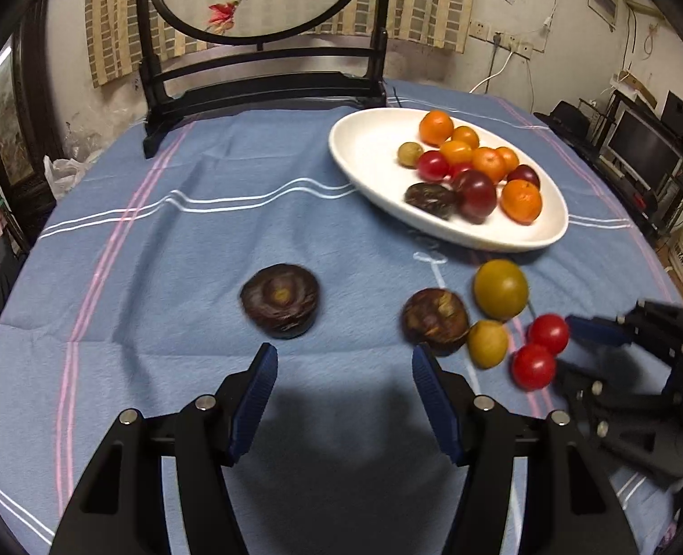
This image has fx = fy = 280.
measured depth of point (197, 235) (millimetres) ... 197
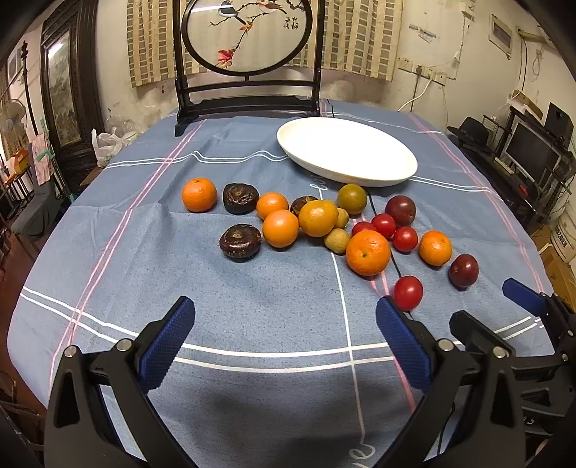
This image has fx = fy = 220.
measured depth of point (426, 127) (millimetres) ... 558
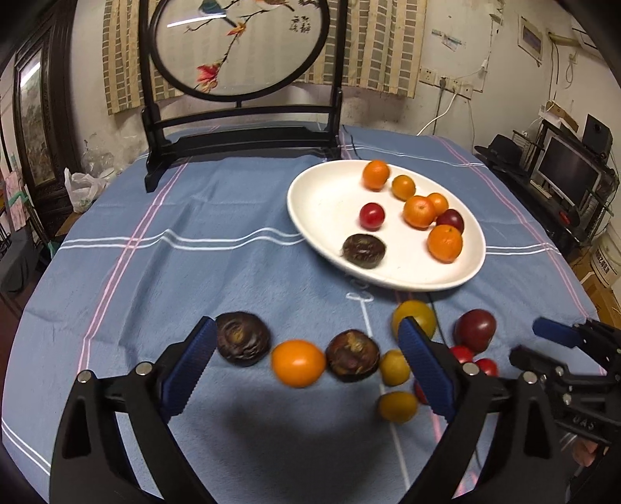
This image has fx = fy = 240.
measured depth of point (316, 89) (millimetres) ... 874
